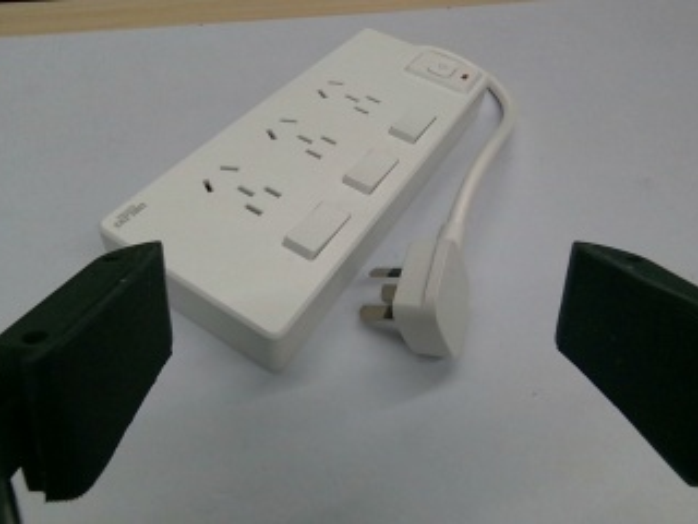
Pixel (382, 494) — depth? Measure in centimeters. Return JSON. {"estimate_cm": 15.3}
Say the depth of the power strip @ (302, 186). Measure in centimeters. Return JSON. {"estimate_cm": 20.2}
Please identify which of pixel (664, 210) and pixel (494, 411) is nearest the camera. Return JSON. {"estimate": "pixel (494, 411)"}
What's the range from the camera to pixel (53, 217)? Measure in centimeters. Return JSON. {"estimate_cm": 20.7}
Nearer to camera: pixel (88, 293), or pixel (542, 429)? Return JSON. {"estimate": "pixel (88, 293)"}
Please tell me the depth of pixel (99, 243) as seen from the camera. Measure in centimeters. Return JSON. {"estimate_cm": 20.1}
